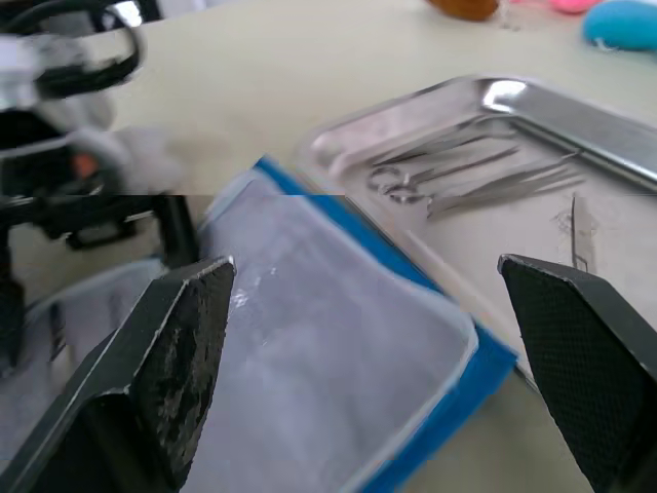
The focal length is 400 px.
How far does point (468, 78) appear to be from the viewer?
33.2cm

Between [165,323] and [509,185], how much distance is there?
0.847 feet

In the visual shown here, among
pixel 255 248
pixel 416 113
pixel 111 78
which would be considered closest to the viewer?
pixel 111 78

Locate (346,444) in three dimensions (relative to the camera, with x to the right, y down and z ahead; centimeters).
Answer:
(0.6, 6.9, 13.8)

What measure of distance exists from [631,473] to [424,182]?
22.7cm

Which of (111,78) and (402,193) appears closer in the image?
(111,78)

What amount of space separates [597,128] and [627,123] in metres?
0.019

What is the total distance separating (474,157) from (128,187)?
230 millimetres

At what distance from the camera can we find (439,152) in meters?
0.299

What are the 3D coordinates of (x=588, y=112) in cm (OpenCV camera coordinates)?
(18.8, -9.5, 28.8)

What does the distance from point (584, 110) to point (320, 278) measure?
0.245 meters

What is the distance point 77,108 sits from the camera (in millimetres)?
170

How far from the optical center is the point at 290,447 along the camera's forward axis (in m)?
0.145

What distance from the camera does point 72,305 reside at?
0.645ft

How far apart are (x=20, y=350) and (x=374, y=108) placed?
264 millimetres

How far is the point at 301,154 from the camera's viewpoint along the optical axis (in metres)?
0.294

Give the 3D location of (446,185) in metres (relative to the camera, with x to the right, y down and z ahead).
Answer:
(0.079, -0.039, 0.270)

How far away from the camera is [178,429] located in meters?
0.065

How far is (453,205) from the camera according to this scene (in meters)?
0.253

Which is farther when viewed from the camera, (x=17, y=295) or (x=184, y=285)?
(x=17, y=295)

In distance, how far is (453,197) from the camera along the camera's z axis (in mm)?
259

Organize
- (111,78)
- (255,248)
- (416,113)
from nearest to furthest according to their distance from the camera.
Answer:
(111,78), (255,248), (416,113)

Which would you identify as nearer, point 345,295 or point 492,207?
point 345,295
